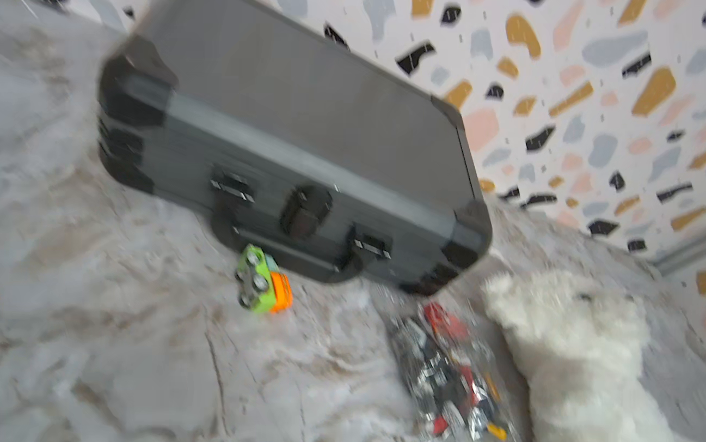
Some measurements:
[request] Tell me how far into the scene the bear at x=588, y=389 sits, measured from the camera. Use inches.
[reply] About 13.1 inches
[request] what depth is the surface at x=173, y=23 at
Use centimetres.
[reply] About 29.2 centimetres
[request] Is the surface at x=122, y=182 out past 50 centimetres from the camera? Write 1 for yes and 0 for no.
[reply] 0
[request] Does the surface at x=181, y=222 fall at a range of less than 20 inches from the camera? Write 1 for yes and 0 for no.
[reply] 1
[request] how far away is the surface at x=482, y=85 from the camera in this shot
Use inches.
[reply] About 21.8 inches
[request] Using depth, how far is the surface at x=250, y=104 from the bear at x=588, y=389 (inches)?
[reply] About 13.8 inches
